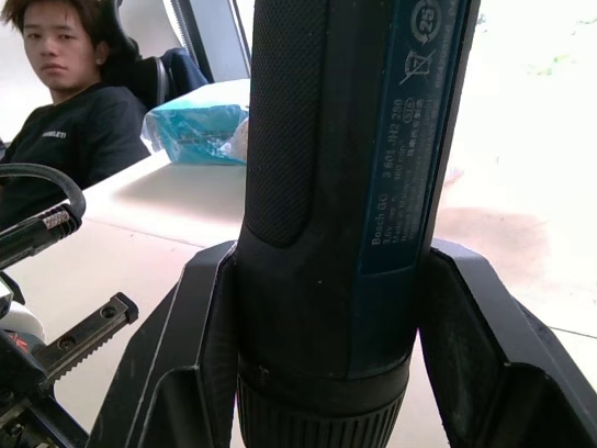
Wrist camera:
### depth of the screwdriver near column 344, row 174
about 6.4 centimeters

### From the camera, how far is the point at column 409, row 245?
about 7.1 centimeters

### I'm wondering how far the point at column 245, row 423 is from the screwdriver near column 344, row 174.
about 6.3 centimeters

